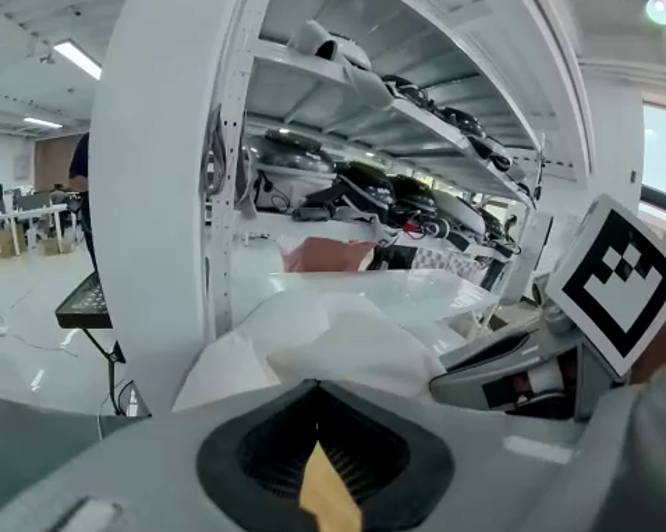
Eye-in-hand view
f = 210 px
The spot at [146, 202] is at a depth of 0.288 metres.
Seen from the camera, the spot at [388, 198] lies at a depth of 0.743 metres.
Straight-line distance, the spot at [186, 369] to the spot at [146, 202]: 0.407 metres.
